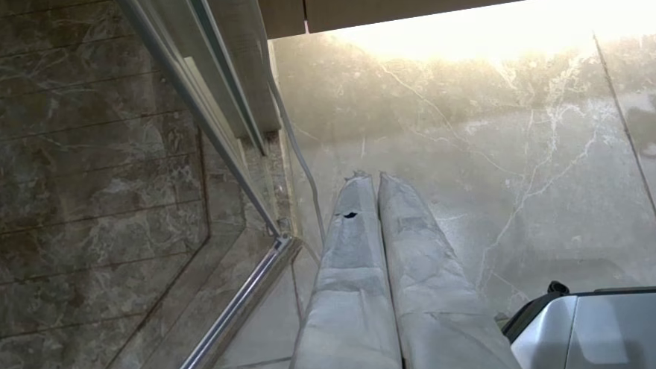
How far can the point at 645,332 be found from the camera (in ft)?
1.583

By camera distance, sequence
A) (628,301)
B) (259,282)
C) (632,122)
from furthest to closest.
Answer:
(632,122)
(259,282)
(628,301)

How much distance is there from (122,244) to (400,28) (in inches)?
22.96

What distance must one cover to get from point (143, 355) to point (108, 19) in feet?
1.945

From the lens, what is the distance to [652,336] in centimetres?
48.1

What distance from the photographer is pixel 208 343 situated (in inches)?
27.13

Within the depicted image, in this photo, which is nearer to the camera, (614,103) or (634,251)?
(634,251)

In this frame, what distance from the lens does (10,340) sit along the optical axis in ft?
2.338

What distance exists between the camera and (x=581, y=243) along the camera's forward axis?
29.87 inches

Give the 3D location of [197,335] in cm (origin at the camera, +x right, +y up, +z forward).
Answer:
(-19.1, -22.2, 70.0)

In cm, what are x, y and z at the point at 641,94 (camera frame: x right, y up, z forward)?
(53.9, 15.4, 83.8)

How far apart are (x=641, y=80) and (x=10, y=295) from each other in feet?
3.588

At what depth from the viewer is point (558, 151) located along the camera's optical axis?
808mm

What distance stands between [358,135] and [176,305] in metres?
0.399

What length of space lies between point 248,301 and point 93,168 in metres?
0.348

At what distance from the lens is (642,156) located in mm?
802

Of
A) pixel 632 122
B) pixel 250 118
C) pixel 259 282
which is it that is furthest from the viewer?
pixel 632 122

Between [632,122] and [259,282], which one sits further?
[632,122]

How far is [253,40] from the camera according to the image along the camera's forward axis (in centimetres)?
55.0

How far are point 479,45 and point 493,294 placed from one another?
43.8cm

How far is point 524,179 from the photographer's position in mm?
795

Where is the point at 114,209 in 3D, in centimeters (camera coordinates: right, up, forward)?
(-34.3, -4.2, 78.0)
